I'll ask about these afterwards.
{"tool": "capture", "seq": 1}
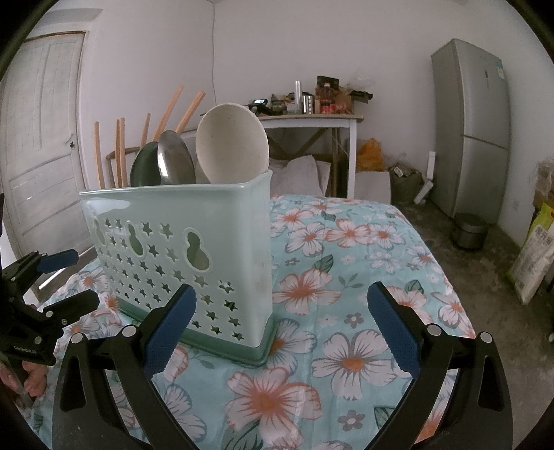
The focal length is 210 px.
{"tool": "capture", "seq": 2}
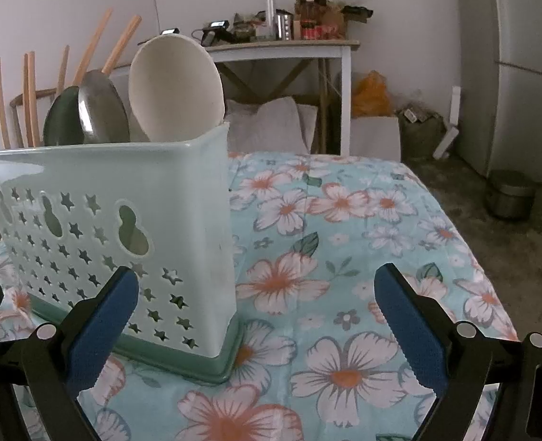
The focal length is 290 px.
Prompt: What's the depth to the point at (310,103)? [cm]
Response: 162.6

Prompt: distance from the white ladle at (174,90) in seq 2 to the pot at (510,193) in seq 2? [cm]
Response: 155.2

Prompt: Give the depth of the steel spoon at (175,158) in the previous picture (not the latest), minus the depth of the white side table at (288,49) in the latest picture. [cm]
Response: -74.8

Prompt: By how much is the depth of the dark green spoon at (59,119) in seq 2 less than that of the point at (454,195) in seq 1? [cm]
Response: 124.8

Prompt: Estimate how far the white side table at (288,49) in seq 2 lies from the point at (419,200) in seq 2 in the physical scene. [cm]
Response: 79.5

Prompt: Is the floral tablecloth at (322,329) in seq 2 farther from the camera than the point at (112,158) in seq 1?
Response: Nope

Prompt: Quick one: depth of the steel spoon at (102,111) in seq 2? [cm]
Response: 12.2

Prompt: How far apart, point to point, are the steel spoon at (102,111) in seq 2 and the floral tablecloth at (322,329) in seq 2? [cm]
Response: 18.3

